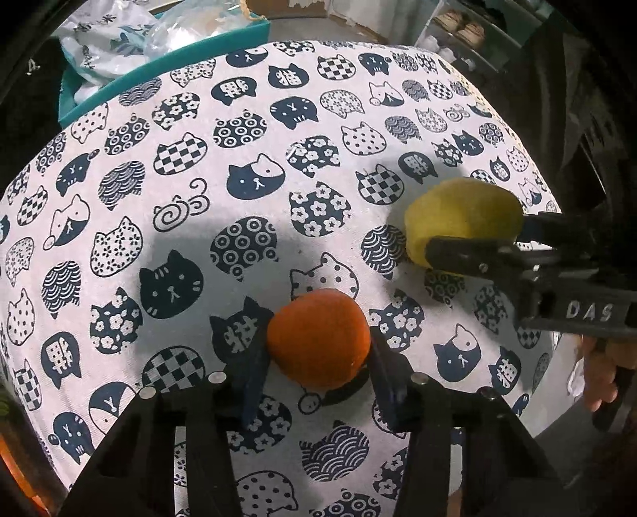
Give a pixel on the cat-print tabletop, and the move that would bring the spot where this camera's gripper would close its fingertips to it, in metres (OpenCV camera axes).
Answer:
(238,131), offset (-0.058, -0.136, 0.024)

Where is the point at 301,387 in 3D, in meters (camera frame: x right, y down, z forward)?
(-0.008, 0.065, 0.122)

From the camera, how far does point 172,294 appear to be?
120 mm

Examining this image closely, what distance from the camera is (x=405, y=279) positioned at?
154 millimetres

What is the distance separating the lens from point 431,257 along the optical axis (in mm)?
121

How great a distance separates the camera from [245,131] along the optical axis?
0.156 m

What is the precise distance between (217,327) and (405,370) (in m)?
0.096

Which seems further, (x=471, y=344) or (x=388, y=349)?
(x=471, y=344)

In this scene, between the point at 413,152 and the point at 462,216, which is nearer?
the point at 462,216

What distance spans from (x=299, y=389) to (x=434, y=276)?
0.386 feet

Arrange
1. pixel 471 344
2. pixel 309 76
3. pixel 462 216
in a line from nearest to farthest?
1. pixel 462 216
2. pixel 471 344
3. pixel 309 76

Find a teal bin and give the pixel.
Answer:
[167, 68]

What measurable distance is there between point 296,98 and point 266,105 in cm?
2.8

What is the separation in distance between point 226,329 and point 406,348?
10.7cm

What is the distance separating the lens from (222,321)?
0.124 m

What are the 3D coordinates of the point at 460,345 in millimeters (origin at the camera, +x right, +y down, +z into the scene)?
(99, 53, 141)

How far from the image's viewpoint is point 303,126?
6.68 inches

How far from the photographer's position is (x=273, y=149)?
15.9 centimetres

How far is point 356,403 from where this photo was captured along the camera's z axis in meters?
0.123
